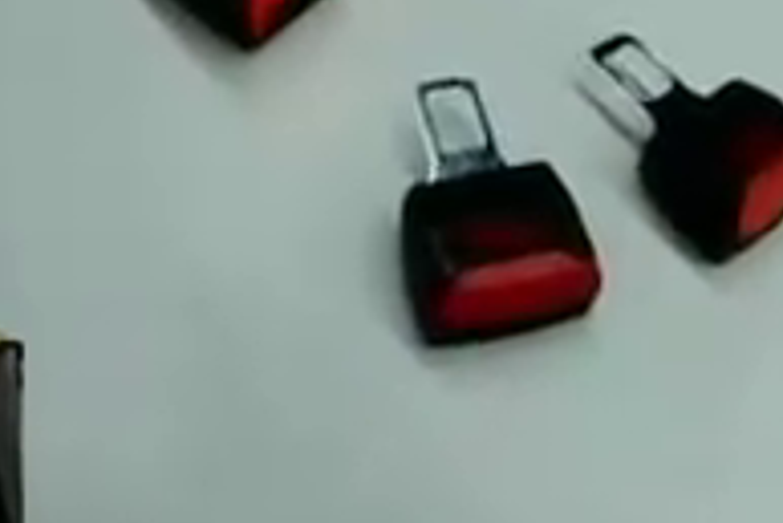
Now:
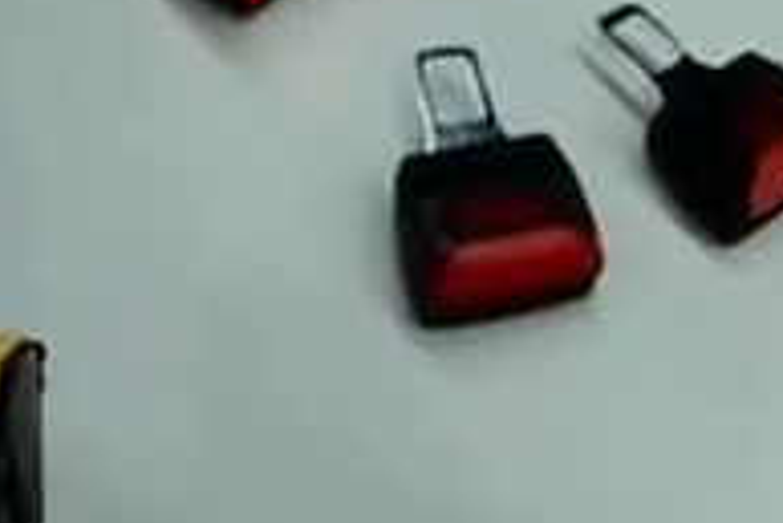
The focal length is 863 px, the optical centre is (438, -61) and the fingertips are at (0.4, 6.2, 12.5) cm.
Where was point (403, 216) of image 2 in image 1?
[410, 243]
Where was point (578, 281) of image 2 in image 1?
[576, 302]
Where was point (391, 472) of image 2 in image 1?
[399, 485]
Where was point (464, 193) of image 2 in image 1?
[468, 220]
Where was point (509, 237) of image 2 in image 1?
[511, 261]
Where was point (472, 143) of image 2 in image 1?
[474, 172]
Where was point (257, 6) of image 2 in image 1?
[262, 39]
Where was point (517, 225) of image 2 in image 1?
[518, 249]
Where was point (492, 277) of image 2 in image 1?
[495, 299]
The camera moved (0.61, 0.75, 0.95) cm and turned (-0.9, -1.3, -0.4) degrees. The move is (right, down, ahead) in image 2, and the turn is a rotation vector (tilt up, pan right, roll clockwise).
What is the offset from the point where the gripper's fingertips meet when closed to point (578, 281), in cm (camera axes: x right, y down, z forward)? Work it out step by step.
Same point in image 1: (576, 302)
Lens distortion: too large to triangulate
Depth ~ 21.8 cm
Right of the camera ~ 3.8 cm
Down from the camera ~ 9.3 cm
Offset = (right, down, depth) - fingertips = (3.8, 9.3, 21.8) - (0.4, 6.2, 12.5) = (3.4, 3.1, 9.3) cm
Between the fingers? no
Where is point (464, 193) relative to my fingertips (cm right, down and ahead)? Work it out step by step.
Same point in image 1: (468, 220)
Lens distortion: small
With the camera's turn undone = (468, 220) rotated by (0.9, 1.3, 0.4) degrees = (486, 206)
Parallax in x = 486 - 464 = 22 px
Pixels from centre = 486 - 438 = 48 px
Depth = (focal length * move right - pixels from centre * move ahead) / parallax = (863 * 0.61 - 48 * 0.95) / 22 = (526.43 - 45.6) / 22 = 480.83 / 22 = 21.9 cm
Right of the camera ~ 0.7 cm
Down from the camera ~ 6.6 cm
Offset = (right, down, depth) - fingertips = (0.7, 6.6, 21.9) - (0.4, 6.2, 12.5) = (0.3, 0.4, 9.4) cm
Between the fingers? no
